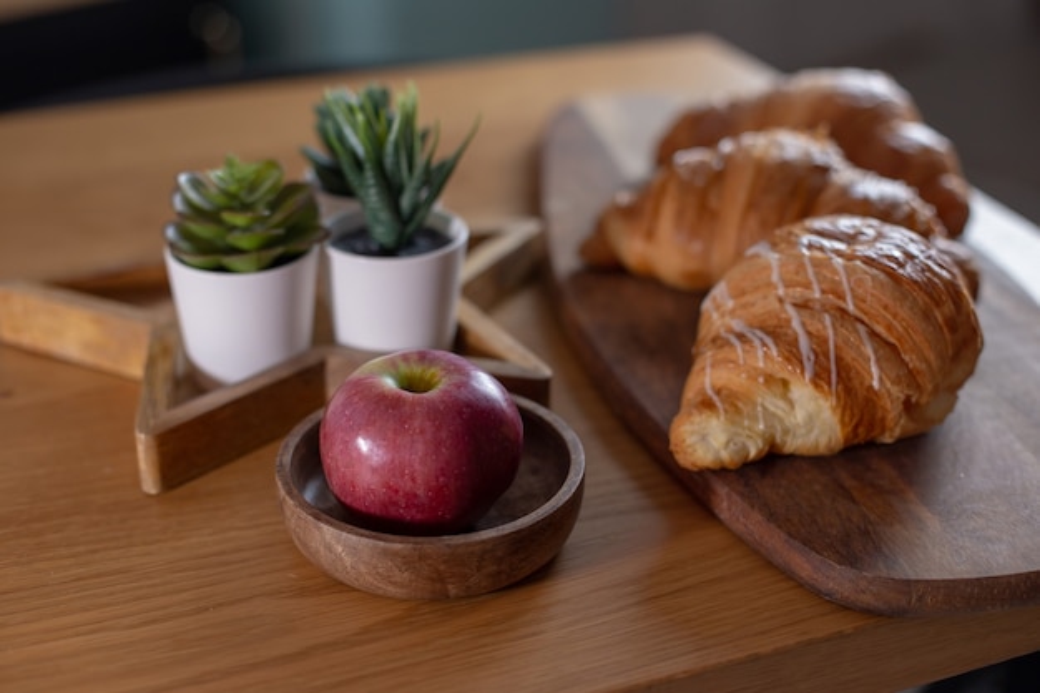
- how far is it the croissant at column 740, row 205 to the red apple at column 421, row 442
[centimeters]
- 26.7cm.
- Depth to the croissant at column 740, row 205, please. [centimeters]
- 92.6cm.
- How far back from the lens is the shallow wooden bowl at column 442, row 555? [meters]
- 0.711m.
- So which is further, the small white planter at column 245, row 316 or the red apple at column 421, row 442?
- The small white planter.
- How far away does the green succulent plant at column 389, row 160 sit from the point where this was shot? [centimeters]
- 84.5cm.
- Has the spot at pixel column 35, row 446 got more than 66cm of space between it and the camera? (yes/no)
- Yes.
